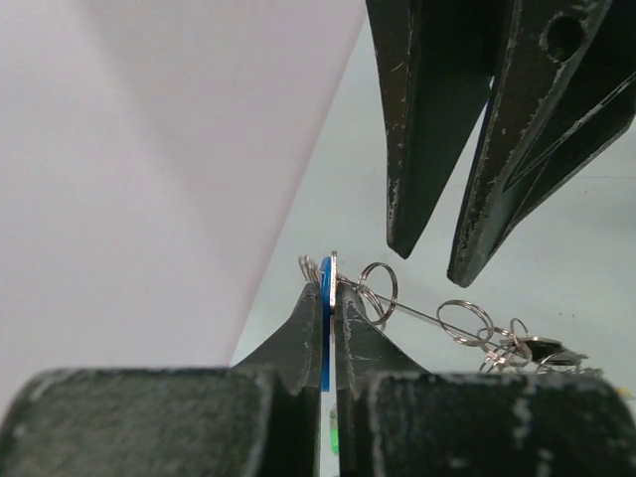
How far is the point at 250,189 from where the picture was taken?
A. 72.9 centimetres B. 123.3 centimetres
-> A
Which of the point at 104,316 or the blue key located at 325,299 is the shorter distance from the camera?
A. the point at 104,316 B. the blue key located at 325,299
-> B
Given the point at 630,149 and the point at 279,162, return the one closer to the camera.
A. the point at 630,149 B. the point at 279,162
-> A
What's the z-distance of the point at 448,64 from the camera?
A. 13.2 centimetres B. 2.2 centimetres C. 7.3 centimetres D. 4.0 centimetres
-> A
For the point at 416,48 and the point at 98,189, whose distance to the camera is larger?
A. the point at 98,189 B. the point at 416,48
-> A
